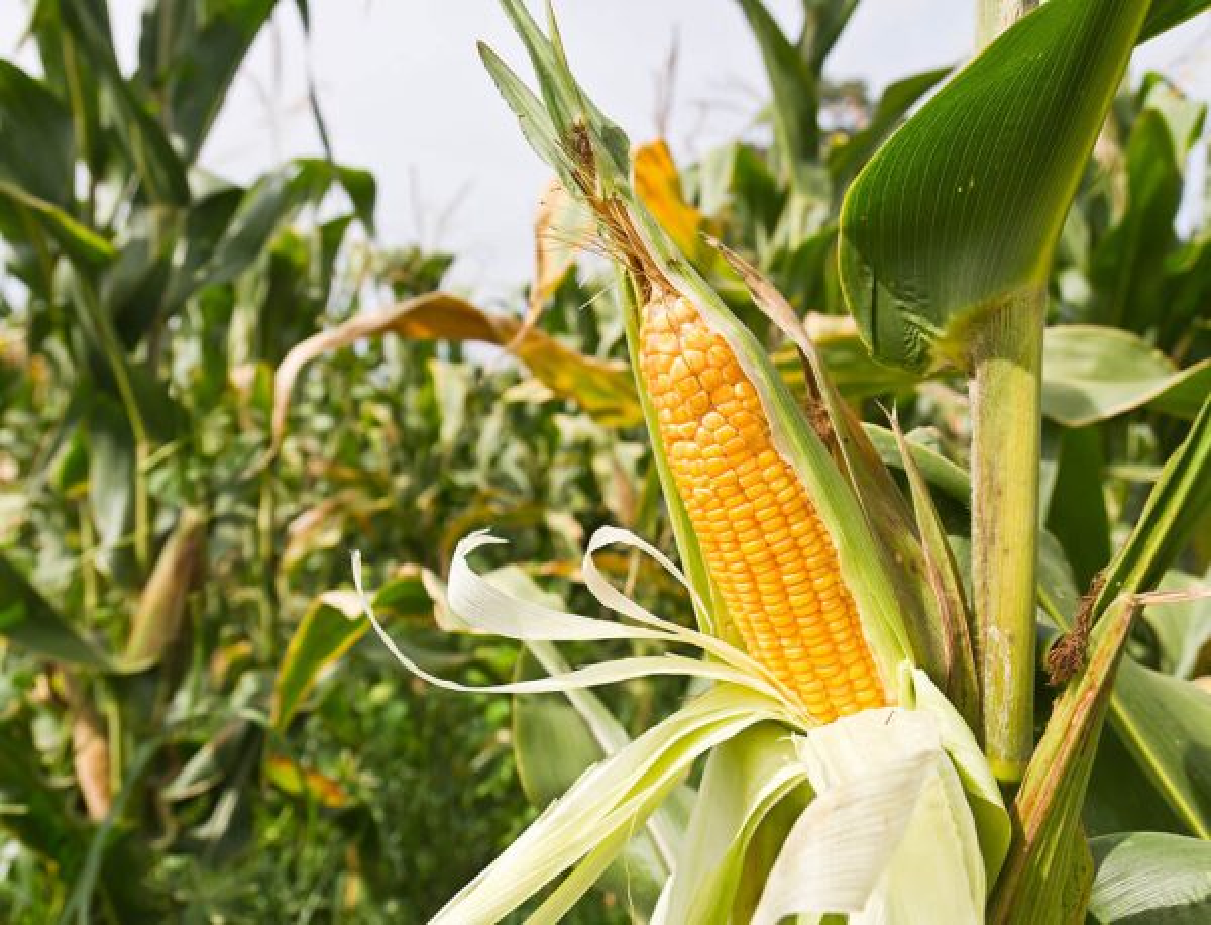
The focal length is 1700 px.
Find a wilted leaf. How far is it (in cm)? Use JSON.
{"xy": [469, 326], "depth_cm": 96.4}
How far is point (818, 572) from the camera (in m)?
0.571
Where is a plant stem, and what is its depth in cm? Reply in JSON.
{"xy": [1008, 518], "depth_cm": 53.2}
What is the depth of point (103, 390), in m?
1.222
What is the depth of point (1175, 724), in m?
0.631
